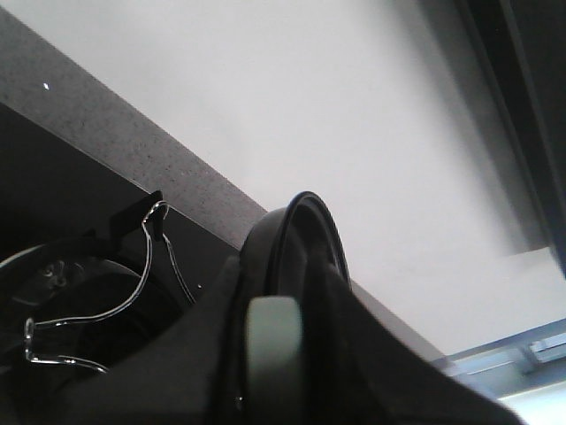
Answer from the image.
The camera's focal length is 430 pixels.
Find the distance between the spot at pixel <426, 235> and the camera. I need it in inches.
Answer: 26.9 in or so.
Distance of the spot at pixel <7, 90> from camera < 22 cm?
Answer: No
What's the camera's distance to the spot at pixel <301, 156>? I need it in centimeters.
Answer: Close to 52.1 cm.
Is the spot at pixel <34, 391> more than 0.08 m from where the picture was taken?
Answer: Yes
